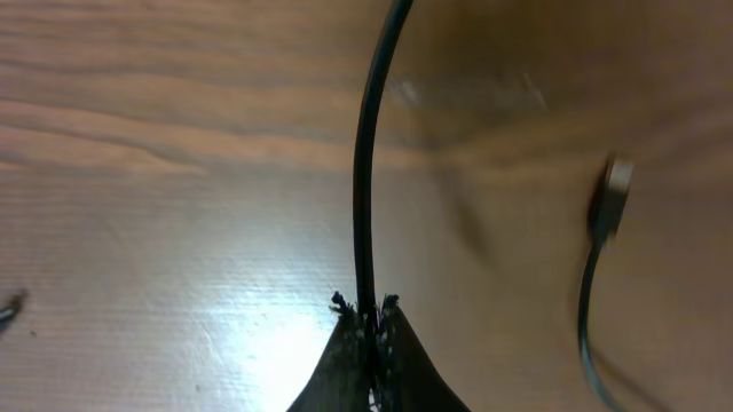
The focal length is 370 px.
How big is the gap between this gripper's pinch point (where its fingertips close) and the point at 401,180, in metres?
0.119

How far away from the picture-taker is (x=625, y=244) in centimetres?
20.6

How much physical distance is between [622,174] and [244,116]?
207 millimetres

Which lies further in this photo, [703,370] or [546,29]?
[703,370]

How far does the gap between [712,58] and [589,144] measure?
7.5 centimetres

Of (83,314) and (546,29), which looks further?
(83,314)

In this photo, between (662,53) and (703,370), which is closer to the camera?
(662,53)

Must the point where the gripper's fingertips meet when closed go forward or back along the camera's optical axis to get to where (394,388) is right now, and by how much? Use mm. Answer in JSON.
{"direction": "back", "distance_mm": 37}

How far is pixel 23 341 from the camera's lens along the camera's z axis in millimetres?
217

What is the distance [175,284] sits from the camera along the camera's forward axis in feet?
0.694

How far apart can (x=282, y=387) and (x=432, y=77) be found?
0.644ft

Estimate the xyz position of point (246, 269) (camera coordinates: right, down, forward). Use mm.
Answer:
(-66, 37, 210)

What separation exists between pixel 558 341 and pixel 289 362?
15.7cm

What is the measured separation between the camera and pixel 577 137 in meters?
0.197

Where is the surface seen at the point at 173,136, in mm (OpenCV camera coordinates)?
(-102, -37, 200)

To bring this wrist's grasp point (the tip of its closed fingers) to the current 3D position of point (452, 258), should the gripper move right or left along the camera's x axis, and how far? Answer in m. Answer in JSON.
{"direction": "right", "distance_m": 0.050}

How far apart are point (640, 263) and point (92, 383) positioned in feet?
1.075

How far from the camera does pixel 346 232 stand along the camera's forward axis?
0.206 meters

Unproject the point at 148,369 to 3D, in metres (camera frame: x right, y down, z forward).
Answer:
(-0.128, 0.098, 0.219)

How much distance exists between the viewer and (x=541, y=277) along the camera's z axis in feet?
0.684

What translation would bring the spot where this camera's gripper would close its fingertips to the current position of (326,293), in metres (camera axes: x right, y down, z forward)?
(-0.020, 0.016, 0.117)

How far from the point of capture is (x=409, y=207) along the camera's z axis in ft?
0.669

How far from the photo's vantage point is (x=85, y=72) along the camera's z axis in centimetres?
19.5

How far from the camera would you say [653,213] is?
203mm

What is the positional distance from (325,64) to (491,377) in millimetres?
201
